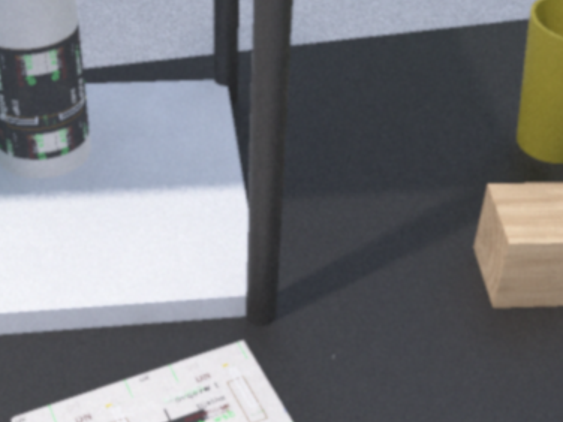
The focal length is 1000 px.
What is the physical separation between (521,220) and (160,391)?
23.0 cm

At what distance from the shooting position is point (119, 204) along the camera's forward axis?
63.9cm

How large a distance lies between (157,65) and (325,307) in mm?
288

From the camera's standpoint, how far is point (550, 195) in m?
0.605

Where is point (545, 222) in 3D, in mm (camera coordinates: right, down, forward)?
(156, 7, 585)

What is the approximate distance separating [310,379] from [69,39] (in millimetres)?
248

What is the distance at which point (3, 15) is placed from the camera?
582mm

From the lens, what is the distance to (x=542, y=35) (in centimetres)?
66.0

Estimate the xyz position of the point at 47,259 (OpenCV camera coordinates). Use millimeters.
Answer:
(-137, 29, 599)

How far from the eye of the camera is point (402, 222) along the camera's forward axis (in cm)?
66.3

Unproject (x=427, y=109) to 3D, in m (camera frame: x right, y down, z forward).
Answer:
(0.112, -0.078, 0.765)

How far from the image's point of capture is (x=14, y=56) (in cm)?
59.6

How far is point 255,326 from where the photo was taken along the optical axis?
587mm

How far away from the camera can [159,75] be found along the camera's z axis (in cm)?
78.4

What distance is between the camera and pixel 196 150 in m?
0.685
